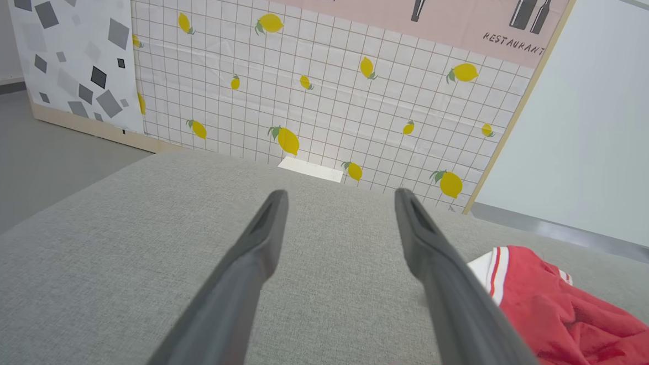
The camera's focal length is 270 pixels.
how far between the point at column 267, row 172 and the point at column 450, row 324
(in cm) 40.2 centimeters
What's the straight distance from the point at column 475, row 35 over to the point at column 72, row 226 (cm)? 93.0 centimeters
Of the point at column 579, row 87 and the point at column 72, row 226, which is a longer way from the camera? the point at column 579, row 87
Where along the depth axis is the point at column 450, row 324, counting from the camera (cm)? 6.0 centimeters
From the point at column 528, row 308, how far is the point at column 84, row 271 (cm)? 39.0 centimeters
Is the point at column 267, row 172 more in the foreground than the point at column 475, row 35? yes
